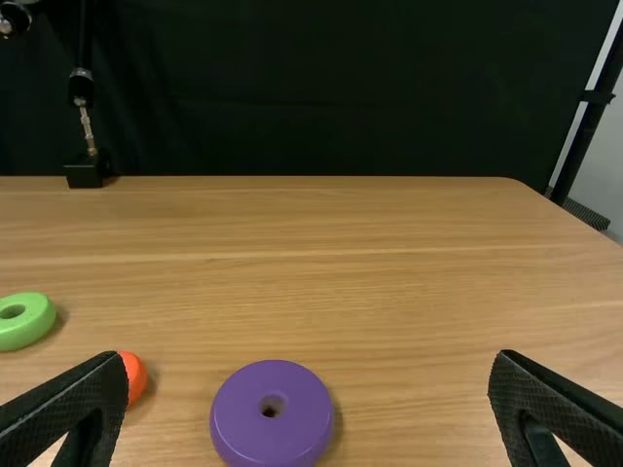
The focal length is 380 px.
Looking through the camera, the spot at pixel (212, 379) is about 0.274 metres away.
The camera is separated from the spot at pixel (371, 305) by 0.354 metres.
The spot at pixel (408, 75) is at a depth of 0.665 metres.
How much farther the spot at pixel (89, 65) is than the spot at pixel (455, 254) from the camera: 0.118 metres.
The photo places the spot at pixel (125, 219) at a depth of 0.471 metres.
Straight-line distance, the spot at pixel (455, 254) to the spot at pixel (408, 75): 0.381 metres.
